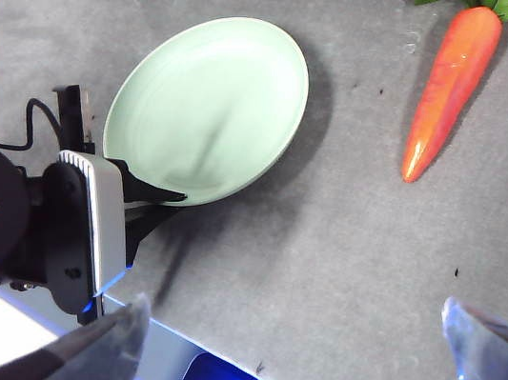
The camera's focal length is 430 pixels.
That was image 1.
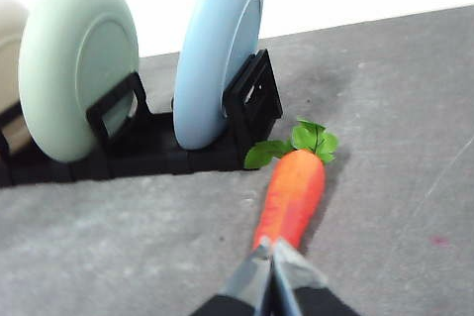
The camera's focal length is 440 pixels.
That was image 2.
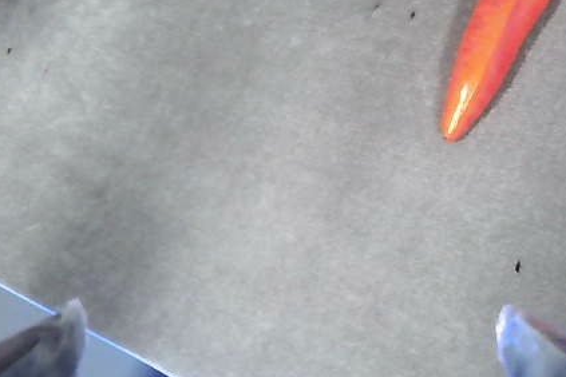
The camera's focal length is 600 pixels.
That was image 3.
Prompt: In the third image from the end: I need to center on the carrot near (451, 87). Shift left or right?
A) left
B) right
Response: B)

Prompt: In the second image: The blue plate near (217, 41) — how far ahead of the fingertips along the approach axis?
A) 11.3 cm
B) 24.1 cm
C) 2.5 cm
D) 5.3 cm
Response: B)

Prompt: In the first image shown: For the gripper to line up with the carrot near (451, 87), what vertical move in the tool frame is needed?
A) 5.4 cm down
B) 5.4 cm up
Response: B)

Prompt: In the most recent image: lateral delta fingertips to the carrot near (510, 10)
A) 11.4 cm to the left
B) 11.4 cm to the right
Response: B)

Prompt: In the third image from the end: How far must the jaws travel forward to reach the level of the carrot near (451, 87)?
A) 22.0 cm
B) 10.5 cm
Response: A)

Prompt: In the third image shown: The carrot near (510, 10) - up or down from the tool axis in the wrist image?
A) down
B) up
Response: B)

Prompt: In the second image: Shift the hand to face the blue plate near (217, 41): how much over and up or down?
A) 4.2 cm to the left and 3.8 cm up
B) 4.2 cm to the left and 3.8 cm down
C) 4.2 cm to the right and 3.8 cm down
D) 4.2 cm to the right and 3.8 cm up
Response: A)

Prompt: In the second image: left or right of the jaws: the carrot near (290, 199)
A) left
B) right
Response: B)

